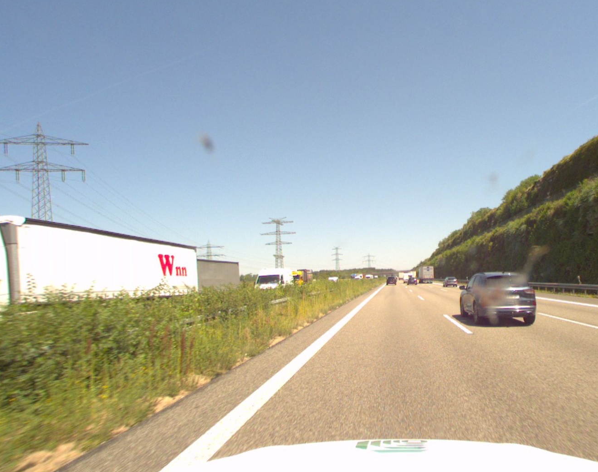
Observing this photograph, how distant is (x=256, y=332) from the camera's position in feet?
34.0

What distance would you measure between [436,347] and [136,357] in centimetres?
561

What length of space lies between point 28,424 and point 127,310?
274cm

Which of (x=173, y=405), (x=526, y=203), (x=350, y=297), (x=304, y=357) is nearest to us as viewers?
(x=173, y=405)

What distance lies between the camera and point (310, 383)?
6.34 m

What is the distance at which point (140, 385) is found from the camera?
594 centimetres

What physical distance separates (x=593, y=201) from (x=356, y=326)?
31.4m

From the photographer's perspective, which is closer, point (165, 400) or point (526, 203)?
point (165, 400)

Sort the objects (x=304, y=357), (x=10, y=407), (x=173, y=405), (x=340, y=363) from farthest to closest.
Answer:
(x=304, y=357) > (x=340, y=363) > (x=173, y=405) > (x=10, y=407)

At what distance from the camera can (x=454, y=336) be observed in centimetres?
1048

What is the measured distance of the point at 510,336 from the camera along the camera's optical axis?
32.7ft

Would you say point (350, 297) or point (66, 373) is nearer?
point (66, 373)

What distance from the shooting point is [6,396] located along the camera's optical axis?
4749mm

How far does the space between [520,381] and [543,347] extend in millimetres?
3038

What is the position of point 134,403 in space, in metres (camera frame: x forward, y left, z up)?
(5.38, 1.81, -1.91)

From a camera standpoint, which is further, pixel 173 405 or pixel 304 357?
pixel 304 357

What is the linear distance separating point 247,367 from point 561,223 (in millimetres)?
41281

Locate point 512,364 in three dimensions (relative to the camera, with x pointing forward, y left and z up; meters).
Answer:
(6.76, -3.61, -2.13)

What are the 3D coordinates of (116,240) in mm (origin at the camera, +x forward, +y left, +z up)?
(21892, 7805, -298)

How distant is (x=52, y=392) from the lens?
18.1ft

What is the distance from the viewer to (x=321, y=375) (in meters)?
6.81

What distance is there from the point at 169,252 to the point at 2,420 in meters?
22.2

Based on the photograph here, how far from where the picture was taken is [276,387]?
6.19 meters
